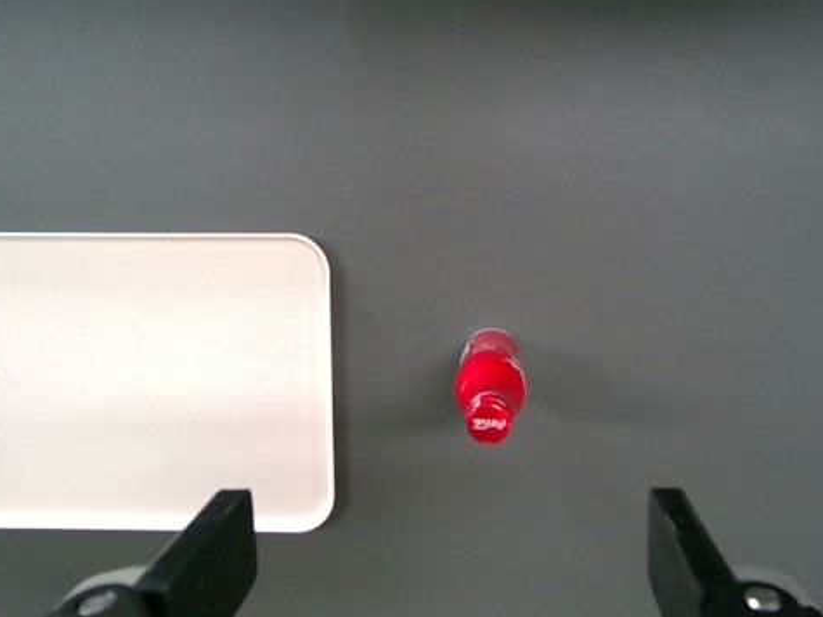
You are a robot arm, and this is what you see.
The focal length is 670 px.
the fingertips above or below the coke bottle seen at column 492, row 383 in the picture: Below.
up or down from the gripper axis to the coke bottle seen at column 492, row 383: Down.
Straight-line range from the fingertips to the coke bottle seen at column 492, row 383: 29 cm.
